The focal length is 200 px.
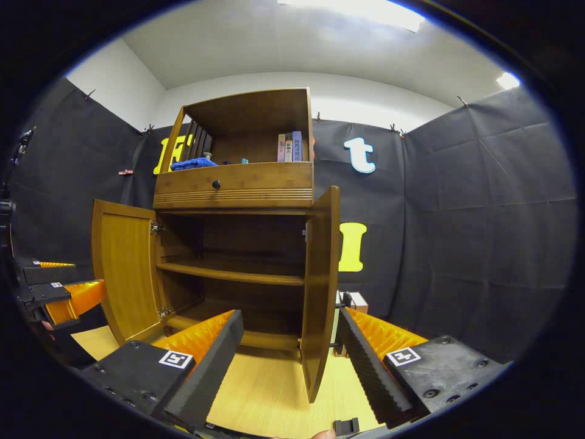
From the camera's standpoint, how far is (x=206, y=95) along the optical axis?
1219 mm

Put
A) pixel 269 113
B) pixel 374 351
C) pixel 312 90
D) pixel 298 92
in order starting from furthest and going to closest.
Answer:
pixel 312 90, pixel 269 113, pixel 298 92, pixel 374 351

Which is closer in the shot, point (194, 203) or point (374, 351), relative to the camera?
point (374, 351)

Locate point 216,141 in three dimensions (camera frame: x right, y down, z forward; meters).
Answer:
(-0.443, -0.527, 0.995)

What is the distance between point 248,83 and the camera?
125.7 centimetres

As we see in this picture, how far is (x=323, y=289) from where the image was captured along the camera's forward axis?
27.8 cm

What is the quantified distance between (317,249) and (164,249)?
63.1 cm

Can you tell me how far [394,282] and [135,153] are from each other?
211.0 cm

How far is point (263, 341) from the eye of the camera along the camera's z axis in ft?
1.80

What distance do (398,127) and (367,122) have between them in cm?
27.2

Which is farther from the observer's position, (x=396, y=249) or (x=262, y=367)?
(x=396, y=249)

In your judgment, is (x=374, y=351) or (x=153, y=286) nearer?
(x=374, y=351)

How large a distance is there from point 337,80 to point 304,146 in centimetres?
121.6

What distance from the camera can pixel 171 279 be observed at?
66.9cm

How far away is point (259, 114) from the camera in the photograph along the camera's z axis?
0.81 meters

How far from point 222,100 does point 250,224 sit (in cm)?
70.0

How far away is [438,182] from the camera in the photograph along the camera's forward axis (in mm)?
854

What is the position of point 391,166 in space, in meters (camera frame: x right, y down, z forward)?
(0.676, -0.415, 1.155)

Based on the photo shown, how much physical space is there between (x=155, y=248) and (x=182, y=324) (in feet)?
1.20

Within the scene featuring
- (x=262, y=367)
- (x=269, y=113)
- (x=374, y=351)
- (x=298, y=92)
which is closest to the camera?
(x=374, y=351)

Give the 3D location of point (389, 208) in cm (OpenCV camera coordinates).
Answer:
(60.8, -7.9, 111.1)

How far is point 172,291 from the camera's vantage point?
0.66 metres

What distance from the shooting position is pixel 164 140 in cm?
105.5
